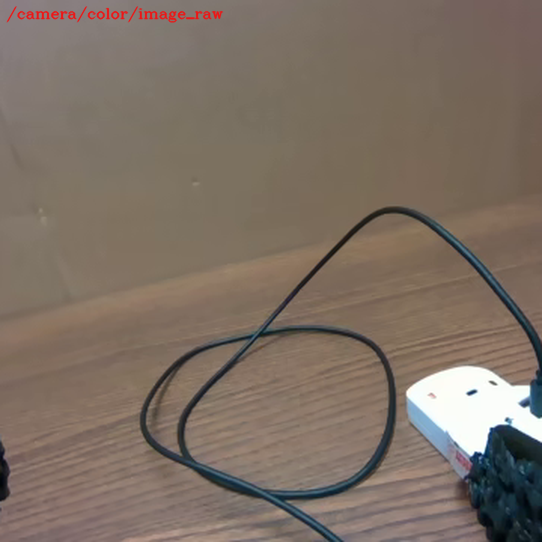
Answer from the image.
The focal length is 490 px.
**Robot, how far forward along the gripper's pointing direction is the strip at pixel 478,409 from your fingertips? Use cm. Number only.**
16.8

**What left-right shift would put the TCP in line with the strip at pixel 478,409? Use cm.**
14.3 right

